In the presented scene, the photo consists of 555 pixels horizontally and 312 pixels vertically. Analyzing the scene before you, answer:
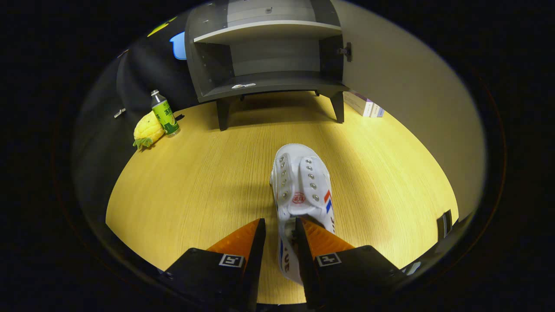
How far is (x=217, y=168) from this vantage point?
28.9 cm

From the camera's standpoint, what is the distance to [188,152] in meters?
0.34

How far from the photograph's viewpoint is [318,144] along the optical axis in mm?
308

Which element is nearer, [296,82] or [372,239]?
[372,239]

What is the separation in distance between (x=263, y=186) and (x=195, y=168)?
18.0 cm

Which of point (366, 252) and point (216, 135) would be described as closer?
point (366, 252)

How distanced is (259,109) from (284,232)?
1.468 ft

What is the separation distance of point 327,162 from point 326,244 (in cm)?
20.4

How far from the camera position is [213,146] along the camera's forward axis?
345mm

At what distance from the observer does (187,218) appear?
205mm

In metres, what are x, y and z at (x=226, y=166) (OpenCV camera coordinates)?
(-0.116, 0.011, 0.292)

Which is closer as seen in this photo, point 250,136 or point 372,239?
point 372,239

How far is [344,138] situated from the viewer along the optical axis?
1.041 ft

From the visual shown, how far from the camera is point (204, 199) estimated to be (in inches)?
9.29

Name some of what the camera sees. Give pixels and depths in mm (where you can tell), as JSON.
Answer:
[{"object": "plain cream wall", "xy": [416, 95]}, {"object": "pale wood-grain table", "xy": [182, 182], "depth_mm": 267}, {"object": "flat box", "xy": [363, 104], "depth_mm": 372}, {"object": "yellow plush pineapple", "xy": [147, 128]}, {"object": "green-labelled bottle", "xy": [164, 113], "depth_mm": 339}]

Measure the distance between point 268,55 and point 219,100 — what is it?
1.019 feet

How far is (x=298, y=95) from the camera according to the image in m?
0.51

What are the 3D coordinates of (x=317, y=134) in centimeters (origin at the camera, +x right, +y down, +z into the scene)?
(8.9, -7.4, 33.2)
